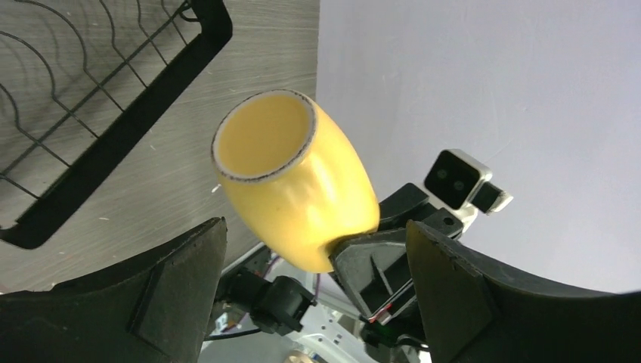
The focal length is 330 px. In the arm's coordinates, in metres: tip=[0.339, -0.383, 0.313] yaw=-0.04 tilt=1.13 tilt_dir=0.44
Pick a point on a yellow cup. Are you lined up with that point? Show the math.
Yellow cup: at (290, 170)
Where the gripper would land if lowered vertically: (283, 213)
Offset right in the picture: about 0.000 m
Offset up in the picture: about 0.023 m
Picture right, in the arm's axes = (cos(yaw), sin(yaw)) = (cos(-0.04), sin(-0.04)) = (0.999, -0.040)
Picture up, in the arm's axes = (-sin(yaw), cos(yaw)) = (0.040, 0.999)
Move = offset right * picture right + offset up * picture up = 0.000 * (0.999, -0.040) + 0.023 * (0.040, 0.999) = (0.001, 0.023) m
New position = tip + move = (0.339, -0.383) + (0.001, 0.023) = (0.340, -0.360) m
Distance to move = sqrt(0.001^2 + 0.023^2) = 0.023 m
Lined up (within 0.02 m)? 0.023 >= 0.02, so no
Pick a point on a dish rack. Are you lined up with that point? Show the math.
Dish rack: at (65, 194)
Where the gripper would land if lowered vertically: (283, 213)
Offset right in the picture: about 0.004 m
Offset up in the picture: about -0.046 m (measured in the arm's xy plane; from this camera angle, the point appears above the landing spot)
Picture right, in the arm's axes = (cos(yaw), sin(yaw)) = (cos(-0.04), sin(-0.04)) = (0.999, -0.040)
Picture up, in the arm's axes = (-sin(yaw), cos(yaw)) = (0.040, 0.999)
Move = offset right * picture right + offset up * picture up = 0.004 * (0.999, -0.040) + (-0.046) * (0.040, 0.999) = (0.002, -0.046) m
New position = tip + move = (0.339, -0.383) + (0.002, -0.046) = (0.341, -0.429) m
Distance to move = sqrt(0.002^2 + (-0.046)^2) = 0.046 m
Lined up (within 0.02 m)? 0.046 >= 0.02, so no
